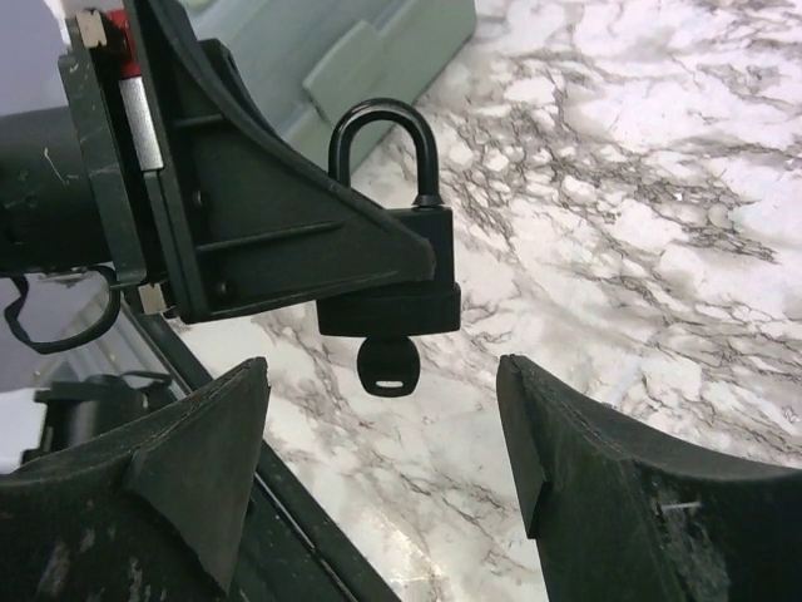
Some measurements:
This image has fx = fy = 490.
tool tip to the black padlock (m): 0.05
